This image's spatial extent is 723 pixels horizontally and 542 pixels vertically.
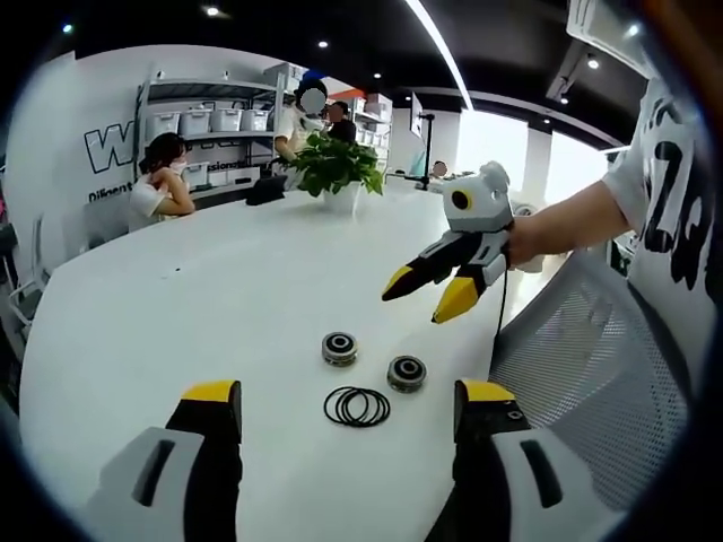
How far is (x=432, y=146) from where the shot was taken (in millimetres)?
4631

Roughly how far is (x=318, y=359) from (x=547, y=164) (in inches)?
222.79

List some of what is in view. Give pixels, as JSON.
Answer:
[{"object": "rings", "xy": [357, 405]}]

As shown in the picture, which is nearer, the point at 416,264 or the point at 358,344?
the point at 416,264

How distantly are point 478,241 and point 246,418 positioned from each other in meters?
0.311

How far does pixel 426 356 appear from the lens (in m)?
0.284

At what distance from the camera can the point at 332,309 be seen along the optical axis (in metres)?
0.357

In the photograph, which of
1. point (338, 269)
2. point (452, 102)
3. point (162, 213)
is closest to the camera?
point (338, 269)

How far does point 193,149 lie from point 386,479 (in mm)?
2953

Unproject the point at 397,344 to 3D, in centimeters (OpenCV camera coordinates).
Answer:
(5.0, 9.0, 30.0)

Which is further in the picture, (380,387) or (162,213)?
(162,213)

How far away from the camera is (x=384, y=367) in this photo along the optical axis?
0.867 ft

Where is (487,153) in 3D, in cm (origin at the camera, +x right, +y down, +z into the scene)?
(272.5, -259.5, 405.1)

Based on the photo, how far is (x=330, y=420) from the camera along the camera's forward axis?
0.650ft

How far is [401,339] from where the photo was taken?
0.310 m

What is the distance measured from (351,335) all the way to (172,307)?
31.0 centimetres

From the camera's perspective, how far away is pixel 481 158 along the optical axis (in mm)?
4155

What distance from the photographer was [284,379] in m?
0.236
